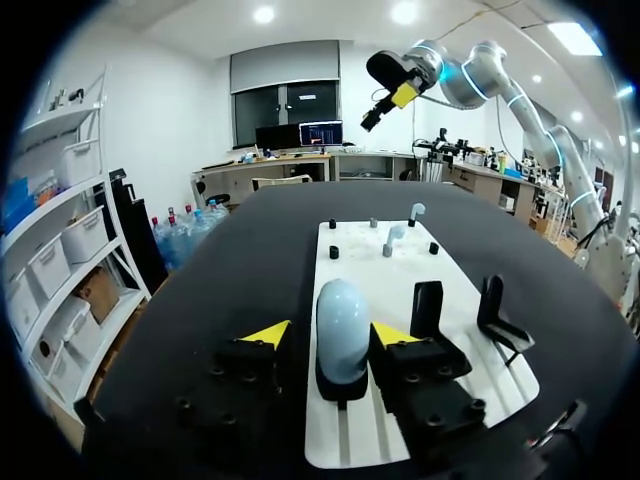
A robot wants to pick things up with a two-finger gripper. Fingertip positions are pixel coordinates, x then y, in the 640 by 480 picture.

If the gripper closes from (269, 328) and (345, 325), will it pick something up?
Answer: No

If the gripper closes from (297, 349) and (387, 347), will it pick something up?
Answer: Yes

